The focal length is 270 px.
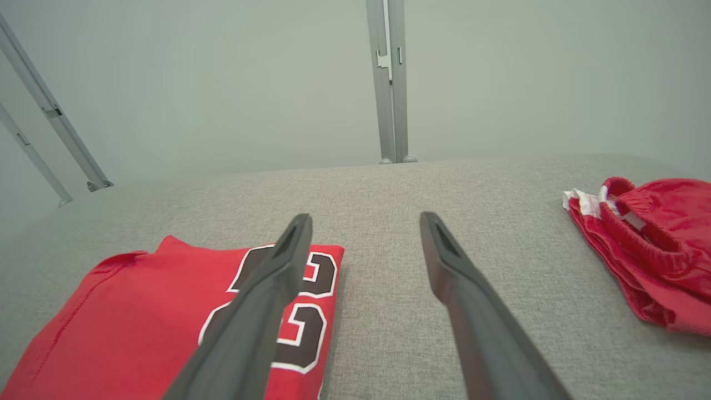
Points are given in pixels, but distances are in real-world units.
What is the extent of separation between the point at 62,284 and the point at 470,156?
2.552ft

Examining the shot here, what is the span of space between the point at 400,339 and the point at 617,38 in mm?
740

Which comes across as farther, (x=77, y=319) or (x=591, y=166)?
(x=591, y=166)

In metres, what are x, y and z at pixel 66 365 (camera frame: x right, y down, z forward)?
(-0.197, 0.114, 0.172)

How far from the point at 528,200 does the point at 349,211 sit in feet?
0.656

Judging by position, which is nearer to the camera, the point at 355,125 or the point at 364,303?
the point at 364,303

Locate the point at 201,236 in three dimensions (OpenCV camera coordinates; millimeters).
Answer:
(-181, 45, 318)

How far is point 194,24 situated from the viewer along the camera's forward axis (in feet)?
2.052

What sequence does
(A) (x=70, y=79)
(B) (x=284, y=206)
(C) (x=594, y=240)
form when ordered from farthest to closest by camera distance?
(A) (x=70, y=79), (B) (x=284, y=206), (C) (x=594, y=240)

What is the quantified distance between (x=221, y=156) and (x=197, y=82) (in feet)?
0.687

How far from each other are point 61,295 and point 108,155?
82.5 cm

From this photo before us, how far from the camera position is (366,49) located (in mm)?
610

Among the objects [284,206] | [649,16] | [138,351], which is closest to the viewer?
[138,351]

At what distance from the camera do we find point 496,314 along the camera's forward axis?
0.066 m

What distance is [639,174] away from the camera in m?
0.335

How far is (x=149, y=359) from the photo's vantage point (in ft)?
0.564

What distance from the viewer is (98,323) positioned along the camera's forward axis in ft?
0.635

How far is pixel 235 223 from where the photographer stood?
333mm

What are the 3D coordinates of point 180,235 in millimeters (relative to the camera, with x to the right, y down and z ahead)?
(-212, 45, 327)

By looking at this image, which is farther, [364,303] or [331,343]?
[364,303]

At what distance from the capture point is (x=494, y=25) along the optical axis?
55.4 cm

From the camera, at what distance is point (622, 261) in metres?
0.200

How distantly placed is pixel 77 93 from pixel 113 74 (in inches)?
6.48
